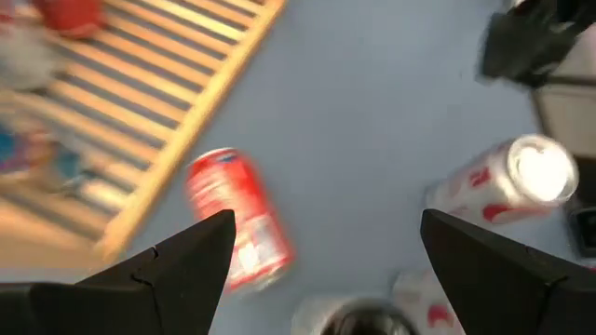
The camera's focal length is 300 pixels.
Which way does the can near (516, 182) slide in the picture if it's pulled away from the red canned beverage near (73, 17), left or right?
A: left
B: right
B
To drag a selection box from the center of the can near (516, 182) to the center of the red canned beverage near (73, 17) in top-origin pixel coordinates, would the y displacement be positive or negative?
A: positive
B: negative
B
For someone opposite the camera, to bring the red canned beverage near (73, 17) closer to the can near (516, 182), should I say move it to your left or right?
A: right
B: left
B
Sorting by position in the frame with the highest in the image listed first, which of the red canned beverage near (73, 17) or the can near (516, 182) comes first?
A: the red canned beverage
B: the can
A
